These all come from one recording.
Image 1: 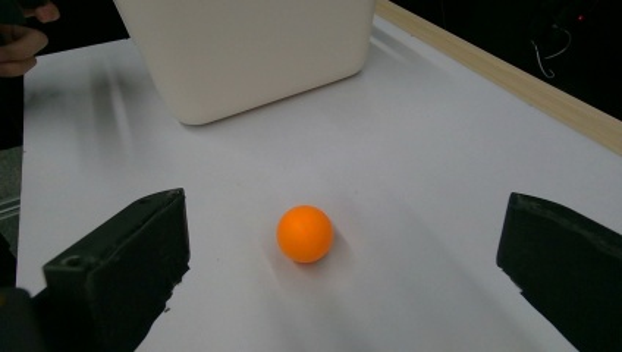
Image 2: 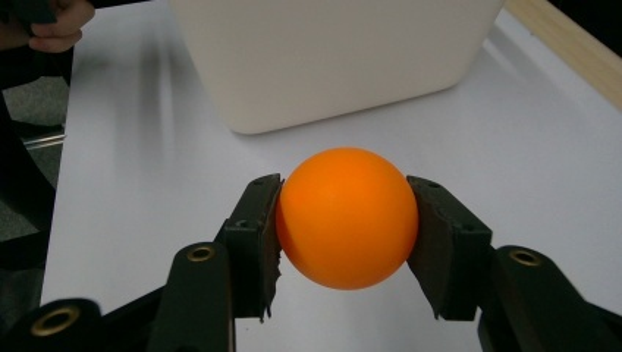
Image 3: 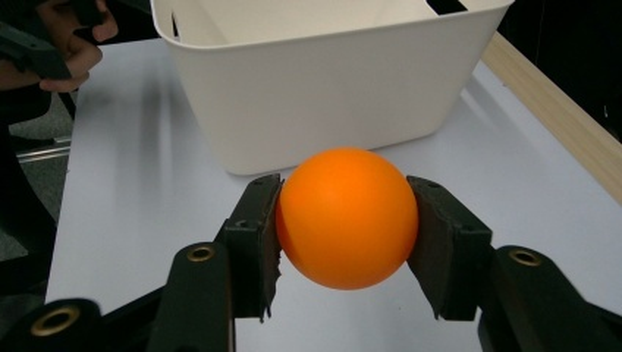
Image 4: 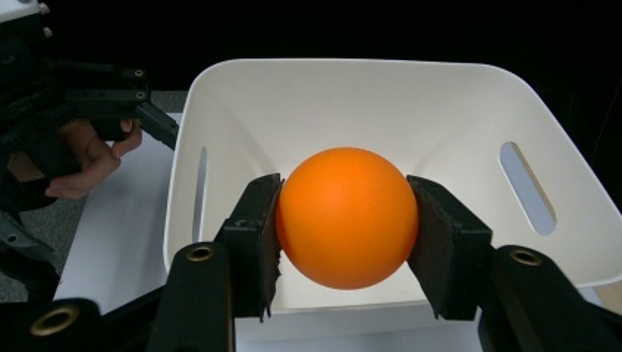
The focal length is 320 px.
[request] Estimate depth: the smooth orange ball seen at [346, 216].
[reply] Approx. 7.2 cm
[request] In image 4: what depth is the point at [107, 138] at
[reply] Approx. 24.5 cm
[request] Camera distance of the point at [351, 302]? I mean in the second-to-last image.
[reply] Approx. 24.7 cm
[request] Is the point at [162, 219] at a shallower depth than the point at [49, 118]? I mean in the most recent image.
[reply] No
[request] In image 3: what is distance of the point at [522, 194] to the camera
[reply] Approx. 30.7 cm
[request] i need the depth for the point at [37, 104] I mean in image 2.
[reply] Approx. 115.6 cm
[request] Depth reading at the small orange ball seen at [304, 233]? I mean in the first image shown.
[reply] Approx. 21.1 cm
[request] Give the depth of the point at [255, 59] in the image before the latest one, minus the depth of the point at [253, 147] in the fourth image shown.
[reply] -11.7 cm
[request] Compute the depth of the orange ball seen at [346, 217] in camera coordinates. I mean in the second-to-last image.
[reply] Approx. 6.4 cm
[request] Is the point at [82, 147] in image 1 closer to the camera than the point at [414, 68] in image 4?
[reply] No
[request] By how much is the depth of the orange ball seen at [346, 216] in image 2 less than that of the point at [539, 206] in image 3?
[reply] 23.4 cm
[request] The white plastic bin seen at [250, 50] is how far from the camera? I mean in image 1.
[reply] Approx. 29.7 cm
